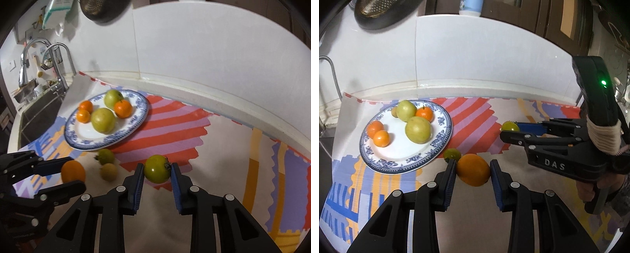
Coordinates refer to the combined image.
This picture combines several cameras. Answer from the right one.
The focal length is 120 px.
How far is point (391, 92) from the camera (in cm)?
27.4
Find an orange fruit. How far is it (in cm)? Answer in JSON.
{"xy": [473, 170], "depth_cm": 10.5}
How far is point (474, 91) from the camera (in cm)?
33.0
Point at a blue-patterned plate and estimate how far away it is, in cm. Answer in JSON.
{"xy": [377, 157], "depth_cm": 16.2}
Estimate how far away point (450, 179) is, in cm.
8.7
